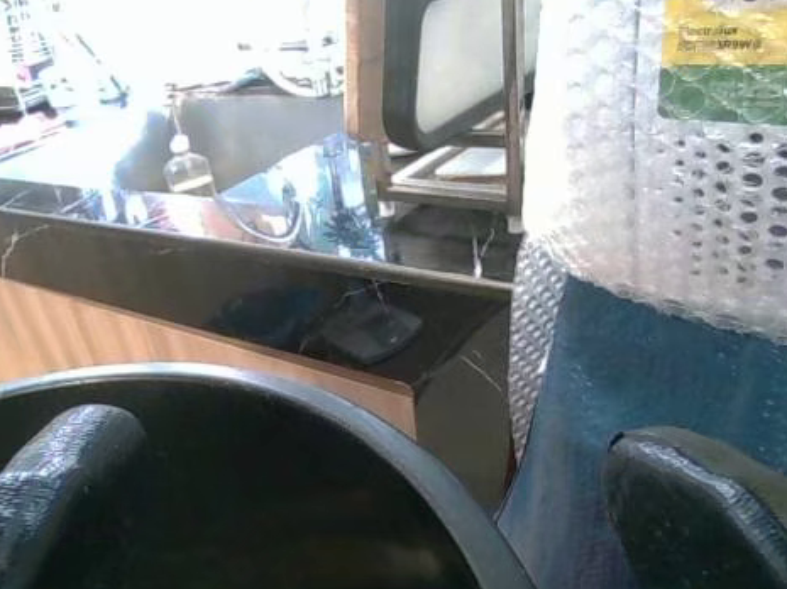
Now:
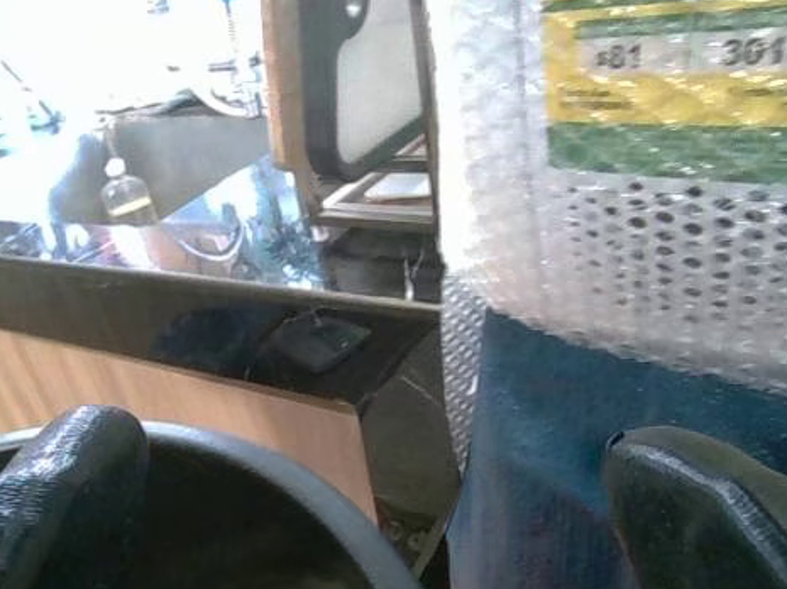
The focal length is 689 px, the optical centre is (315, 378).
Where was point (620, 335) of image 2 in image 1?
[718, 305]
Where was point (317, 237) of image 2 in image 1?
[383, 213]
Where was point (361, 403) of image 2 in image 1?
[418, 383]
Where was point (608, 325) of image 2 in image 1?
[706, 294]
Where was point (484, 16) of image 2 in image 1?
out of view
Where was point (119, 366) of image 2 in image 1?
[172, 335]
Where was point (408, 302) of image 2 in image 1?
[477, 279]
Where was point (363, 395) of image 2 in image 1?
[421, 374]
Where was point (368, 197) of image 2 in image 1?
[438, 174]
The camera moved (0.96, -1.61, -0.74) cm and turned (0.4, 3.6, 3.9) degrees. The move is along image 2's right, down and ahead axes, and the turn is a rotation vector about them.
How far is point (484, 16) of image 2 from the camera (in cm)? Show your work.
Same point in image 1: out of view, so can't triangulate
Estimated depth ≈ 20.2 cm
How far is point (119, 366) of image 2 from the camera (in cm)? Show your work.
Same point in image 1: (172, 335)
Lens distortion: small
Corrected for the turn = (172, 335) rotated by (-0.4, -3.6, -3.9) degrees = (124, 351)
Disparity in y = 351 − 366 = -15 px
Pixels from centre = 351 − 378 = -27 px
Depth = (focal length × move down − pixels from centre × move ahead) ÷ disparity = (689 × (-1.61) − (-27) × (-0.74)) ÷ (-15) = (-1109.29 − 19.98) ÷ (-15) = -1129.27 ÷ (-15) = 75.3 cm
